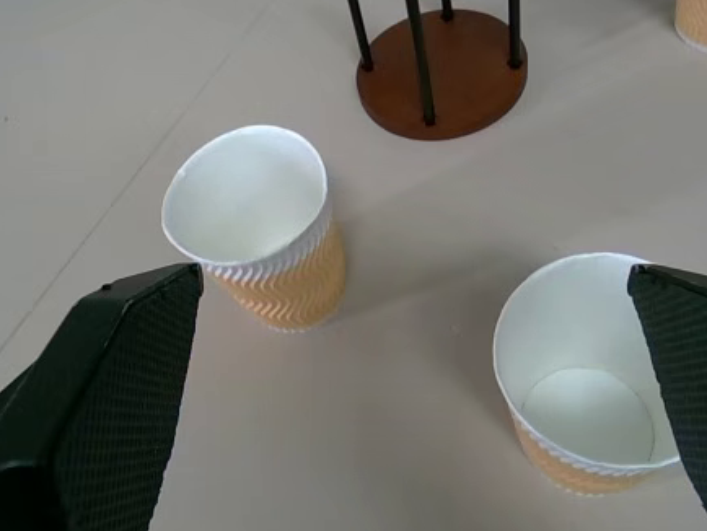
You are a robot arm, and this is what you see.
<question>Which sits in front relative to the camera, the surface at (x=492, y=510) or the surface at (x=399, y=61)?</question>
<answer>The surface at (x=492, y=510) is nearer.</answer>
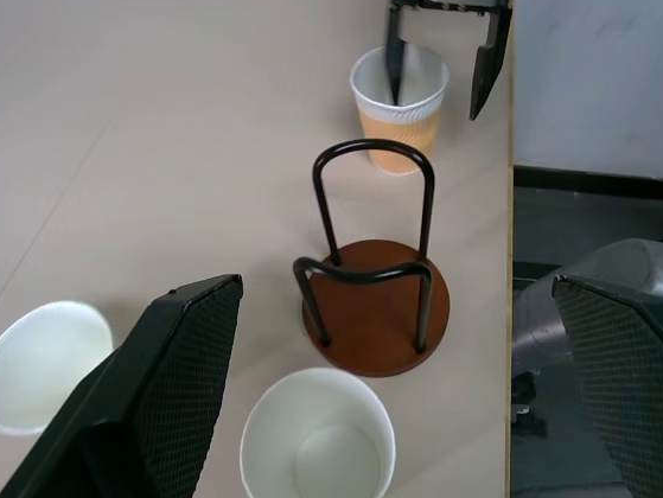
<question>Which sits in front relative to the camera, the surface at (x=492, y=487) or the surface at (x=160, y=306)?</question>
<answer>The surface at (x=160, y=306) is nearer.</answer>
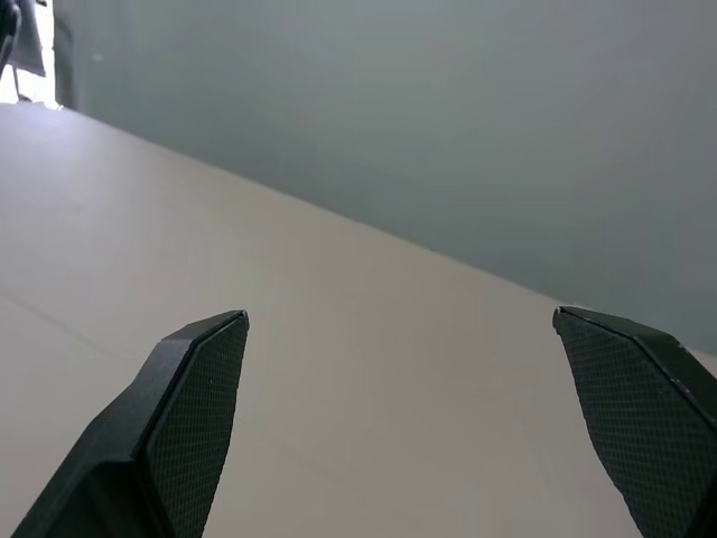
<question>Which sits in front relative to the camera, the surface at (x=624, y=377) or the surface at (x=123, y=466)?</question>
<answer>The surface at (x=123, y=466) is nearer.</answer>
